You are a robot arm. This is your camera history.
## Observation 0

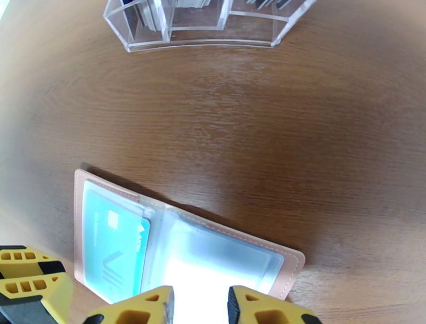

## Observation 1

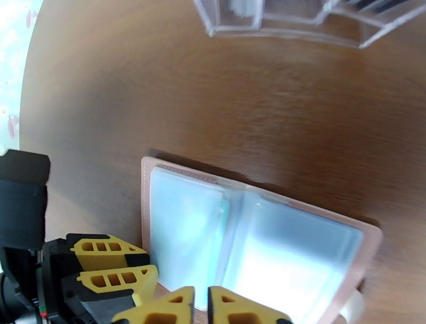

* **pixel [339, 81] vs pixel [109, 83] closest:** pixel [339, 81]
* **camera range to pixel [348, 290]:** 104 mm
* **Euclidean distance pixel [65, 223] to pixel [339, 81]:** 350 mm
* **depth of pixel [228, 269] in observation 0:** 122 mm
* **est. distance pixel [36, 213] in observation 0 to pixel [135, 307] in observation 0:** 189 mm
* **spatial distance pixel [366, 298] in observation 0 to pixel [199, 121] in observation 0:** 160 mm
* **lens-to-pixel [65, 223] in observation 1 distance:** 270 mm
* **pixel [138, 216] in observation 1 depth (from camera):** 178 mm
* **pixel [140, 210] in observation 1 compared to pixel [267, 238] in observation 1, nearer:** pixel [267, 238] in observation 1
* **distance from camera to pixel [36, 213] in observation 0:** 176 mm
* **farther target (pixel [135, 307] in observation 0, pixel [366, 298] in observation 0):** pixel [366, 298] in observation 0
